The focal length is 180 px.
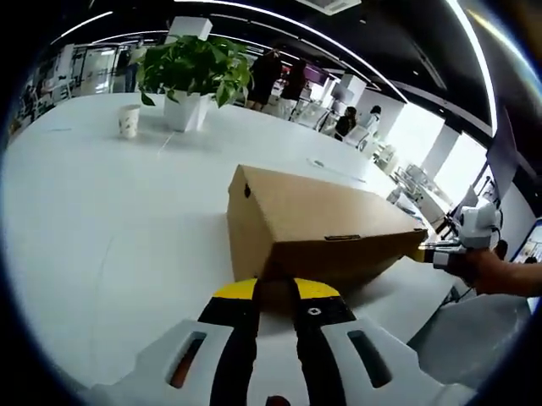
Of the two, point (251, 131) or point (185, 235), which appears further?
point (251, 131)

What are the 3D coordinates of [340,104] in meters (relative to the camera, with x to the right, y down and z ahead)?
(1.450, -2.256, 3.548)

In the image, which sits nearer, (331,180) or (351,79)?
(331,180)

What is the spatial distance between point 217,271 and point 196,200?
133 millimetres

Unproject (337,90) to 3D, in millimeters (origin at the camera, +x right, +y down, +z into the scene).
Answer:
(1323, -2446, 3257)

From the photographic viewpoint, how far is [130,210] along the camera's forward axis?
0.205 m

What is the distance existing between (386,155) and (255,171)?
5061mm

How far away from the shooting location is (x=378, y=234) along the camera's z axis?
14.7cm

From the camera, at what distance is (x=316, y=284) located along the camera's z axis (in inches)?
3.86

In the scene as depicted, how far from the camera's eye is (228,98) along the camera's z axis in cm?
36.7

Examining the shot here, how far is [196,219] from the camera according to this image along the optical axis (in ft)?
0.818

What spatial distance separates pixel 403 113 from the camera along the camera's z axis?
4.158 meters

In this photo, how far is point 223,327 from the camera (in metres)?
0.060

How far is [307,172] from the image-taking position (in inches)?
20.94

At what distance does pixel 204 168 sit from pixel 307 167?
0.327 metres

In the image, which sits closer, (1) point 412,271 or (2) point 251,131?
(1) point 412,271

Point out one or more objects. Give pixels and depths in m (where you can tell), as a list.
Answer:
- paper cup (129, 121)
- potted plant (195, 76): 0.327 m
- white table (93, 220)

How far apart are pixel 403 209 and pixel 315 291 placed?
0.565 meters
